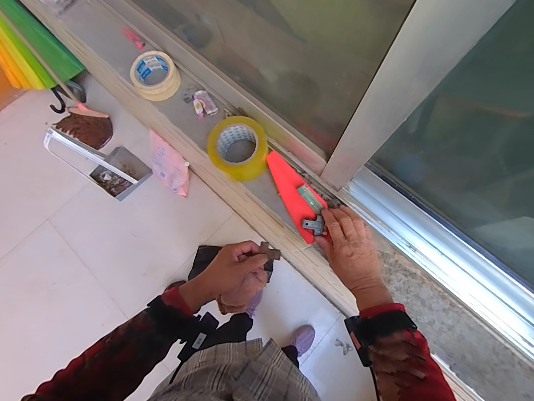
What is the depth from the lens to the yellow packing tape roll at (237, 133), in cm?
44.5
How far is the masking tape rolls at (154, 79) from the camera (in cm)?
52.9
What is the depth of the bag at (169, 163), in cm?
126.2
